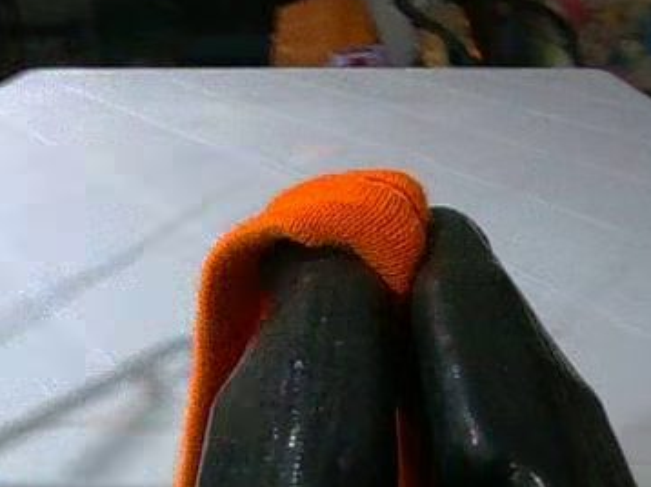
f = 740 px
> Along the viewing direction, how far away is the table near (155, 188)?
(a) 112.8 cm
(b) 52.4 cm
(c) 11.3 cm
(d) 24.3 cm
b
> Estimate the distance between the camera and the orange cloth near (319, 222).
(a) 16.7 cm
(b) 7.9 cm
b
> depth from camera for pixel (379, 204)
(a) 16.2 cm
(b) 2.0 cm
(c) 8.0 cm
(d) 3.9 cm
c
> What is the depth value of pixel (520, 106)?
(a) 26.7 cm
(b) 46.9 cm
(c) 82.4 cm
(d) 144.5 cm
c
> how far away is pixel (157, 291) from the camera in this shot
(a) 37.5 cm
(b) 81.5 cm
a
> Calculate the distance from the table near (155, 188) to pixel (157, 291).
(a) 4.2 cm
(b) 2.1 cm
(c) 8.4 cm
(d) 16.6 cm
d
